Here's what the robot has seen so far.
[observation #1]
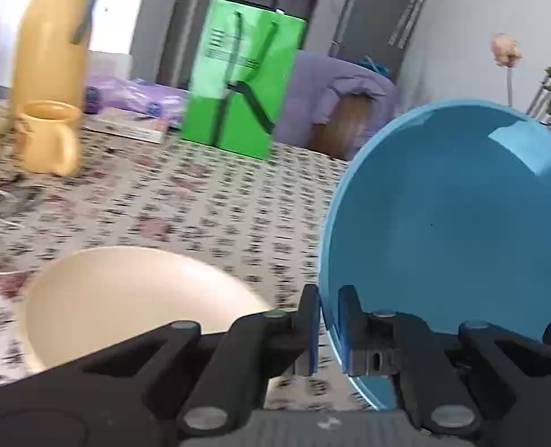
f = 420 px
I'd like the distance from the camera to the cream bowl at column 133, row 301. 34.0 cm
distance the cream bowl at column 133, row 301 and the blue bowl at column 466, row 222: 27.1 cm
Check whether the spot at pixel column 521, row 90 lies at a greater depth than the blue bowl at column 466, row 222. Yep
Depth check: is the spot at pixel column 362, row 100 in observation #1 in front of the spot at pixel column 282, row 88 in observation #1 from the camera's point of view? Nope
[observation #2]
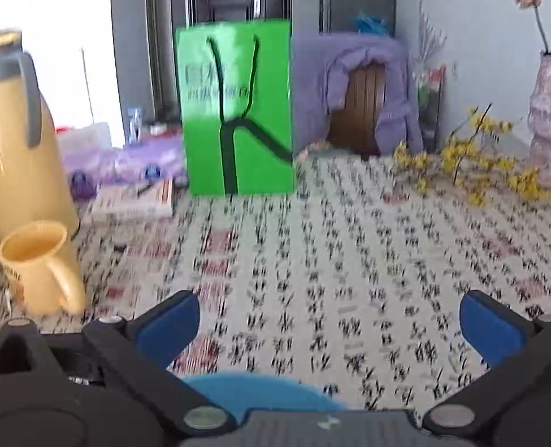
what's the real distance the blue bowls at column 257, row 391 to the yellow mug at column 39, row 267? 30.3 cm
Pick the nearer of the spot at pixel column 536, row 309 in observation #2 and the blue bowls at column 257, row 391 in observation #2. The blue bowls at column 257, row 391 in observation #2
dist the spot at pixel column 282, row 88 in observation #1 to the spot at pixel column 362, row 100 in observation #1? 67.5 cm
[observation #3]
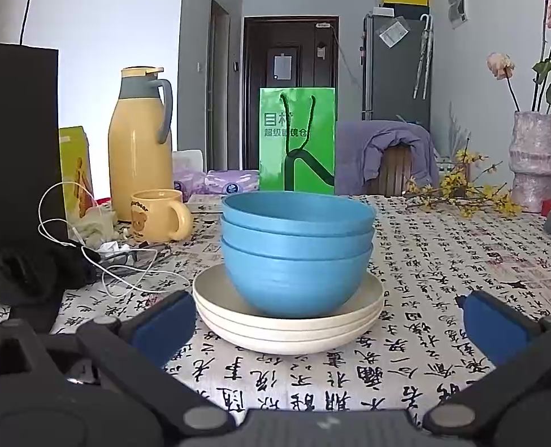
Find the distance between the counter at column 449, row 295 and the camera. 46.6 cm
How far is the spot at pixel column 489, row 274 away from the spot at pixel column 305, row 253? 32.4 cm
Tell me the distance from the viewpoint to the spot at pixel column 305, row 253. 32.9 cm
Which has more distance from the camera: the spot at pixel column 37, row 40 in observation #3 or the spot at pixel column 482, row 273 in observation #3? The spot at pixel column 37, row 40 in observation #3
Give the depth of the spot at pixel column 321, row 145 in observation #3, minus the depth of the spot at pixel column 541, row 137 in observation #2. 28.2 cm
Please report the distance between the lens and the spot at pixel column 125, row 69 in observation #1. 75.1 cm
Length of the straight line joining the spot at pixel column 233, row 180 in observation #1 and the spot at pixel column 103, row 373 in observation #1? 57.4 cm
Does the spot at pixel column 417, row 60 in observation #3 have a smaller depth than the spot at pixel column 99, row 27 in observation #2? Nope
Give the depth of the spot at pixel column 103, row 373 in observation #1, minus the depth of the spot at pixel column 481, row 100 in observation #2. -147.6 cm
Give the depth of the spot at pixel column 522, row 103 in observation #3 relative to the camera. 152.1 cm
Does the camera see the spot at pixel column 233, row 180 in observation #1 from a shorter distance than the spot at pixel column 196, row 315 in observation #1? Nope
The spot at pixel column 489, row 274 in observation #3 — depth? 51.4 cm
